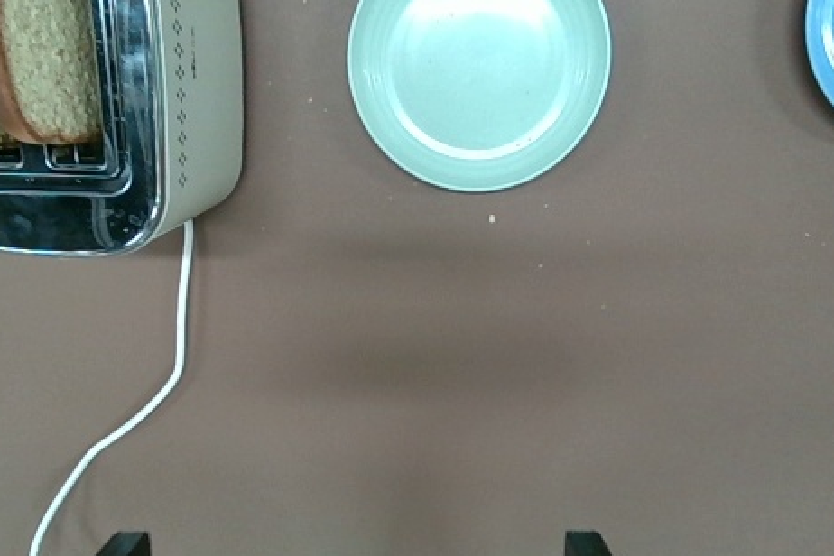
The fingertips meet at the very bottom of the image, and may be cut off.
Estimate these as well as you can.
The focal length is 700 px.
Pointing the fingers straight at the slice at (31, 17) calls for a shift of 18.8 cm to the left and 18.4 cm up.
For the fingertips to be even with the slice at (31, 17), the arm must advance 22.1 cm.
